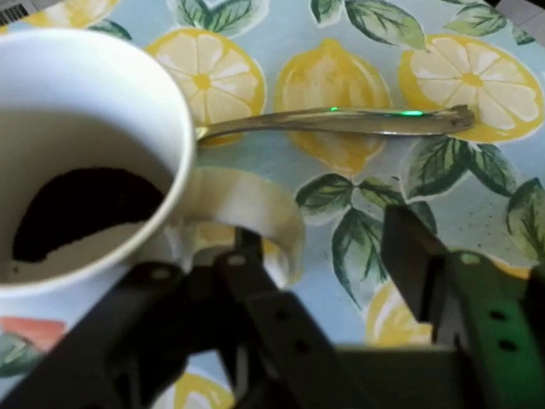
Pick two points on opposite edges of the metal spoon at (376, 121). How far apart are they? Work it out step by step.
Real size ~ 13.6 cm
Edge pixels: (208, 125), (473, 119)
Apparent size = sqrt((473 - 208)**2 + (125 - 119)**2) = 265 px
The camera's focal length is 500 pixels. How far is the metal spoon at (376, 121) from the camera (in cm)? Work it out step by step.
Depth = focal length * real size / apparent size = 500 * 13.6 / 265 = 25.7 cm
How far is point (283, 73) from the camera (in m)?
0.273
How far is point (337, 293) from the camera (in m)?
0.214
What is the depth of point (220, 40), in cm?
28.3
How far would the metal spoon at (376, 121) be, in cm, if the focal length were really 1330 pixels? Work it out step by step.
Depth = focal length * real size / apparent size = 1330 * 13.6 / 265 = 68.3 cm
